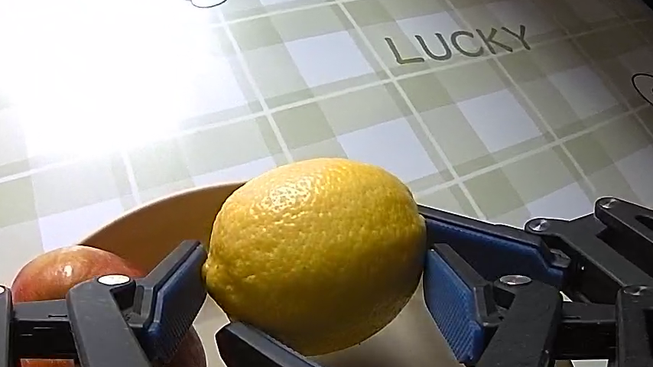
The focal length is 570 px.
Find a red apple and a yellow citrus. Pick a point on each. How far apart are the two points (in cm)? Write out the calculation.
Red apple: pixel (50, 273), depth ~ 13.4 cm
Yellow citrus: pixel (317, 249), depth ~ 13.2 cm
Gap across the image ~ 7.0 cm
Depth gap = 13.4 - 13.2 = 0.2 cm
Straight-line distance = sqrt(gap across the image**2 + depth gap**2) = sqrt(7.0**2 + 0.2**2) = 7.0 cm
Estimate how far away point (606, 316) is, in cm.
9.2
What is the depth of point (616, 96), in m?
0.30
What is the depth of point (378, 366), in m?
0.18
